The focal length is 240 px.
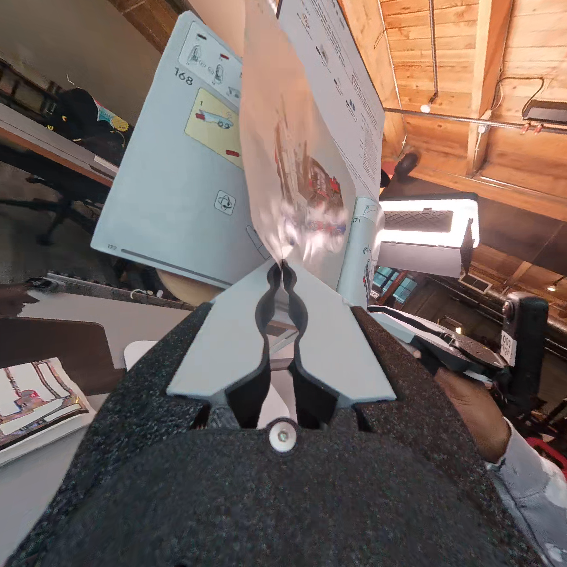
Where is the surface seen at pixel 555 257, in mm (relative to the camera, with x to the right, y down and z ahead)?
(3369, -324, 2945)

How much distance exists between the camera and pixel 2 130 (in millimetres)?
920

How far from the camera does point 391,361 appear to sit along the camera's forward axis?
73mm

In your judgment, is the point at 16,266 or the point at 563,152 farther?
the point at 563,152

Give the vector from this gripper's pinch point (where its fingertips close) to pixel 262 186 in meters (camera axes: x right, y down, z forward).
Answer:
(-0.010, -0.031, -0.041)

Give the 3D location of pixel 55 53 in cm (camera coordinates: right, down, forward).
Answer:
(-225.2, -227.8, 235.1)

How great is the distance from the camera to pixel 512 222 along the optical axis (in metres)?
3.25

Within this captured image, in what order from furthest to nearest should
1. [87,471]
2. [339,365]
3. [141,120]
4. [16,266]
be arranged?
1. [16,266]
2. [141,120]
3. [339,365]
4. [87,471]

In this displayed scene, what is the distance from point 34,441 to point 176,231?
18.5 cm

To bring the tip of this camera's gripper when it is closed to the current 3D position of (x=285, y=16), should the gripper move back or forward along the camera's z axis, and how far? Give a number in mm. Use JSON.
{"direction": "forward", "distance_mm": 94}

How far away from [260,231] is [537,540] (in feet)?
1.49

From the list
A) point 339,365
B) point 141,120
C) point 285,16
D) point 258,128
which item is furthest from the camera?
point 285,16

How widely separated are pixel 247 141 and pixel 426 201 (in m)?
0.49

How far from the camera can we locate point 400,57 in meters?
2.87

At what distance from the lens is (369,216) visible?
34.5 cm

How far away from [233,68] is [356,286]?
0.894ft

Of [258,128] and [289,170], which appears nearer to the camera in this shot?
[258,128]

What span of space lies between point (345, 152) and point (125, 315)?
1.337 feet

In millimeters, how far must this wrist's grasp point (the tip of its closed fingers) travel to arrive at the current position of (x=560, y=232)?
4474

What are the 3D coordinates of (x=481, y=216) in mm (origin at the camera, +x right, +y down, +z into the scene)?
(2895, -985, 3473)

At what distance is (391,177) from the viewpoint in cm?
426.4

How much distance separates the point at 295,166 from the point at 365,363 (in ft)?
0.40

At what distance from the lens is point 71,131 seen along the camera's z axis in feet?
5.58

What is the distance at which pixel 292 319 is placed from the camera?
111 mm

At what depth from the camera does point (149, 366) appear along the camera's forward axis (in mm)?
71

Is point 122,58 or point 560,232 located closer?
point 122,58

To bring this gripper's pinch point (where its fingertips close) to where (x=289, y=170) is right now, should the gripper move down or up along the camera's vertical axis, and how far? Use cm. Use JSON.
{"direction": "up", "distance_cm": 4.9}
